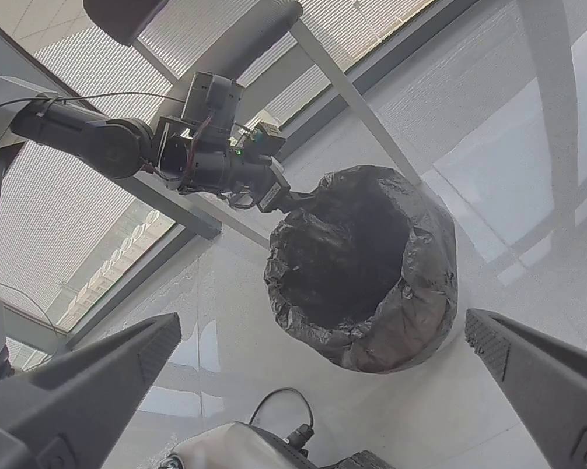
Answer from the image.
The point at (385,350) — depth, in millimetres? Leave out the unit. 279
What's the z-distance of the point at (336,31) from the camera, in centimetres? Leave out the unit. 78.4
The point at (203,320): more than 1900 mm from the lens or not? no
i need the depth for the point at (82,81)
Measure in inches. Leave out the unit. 29.6
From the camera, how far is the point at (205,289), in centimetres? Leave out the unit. 97.4
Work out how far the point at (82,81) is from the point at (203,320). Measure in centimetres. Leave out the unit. 82.6
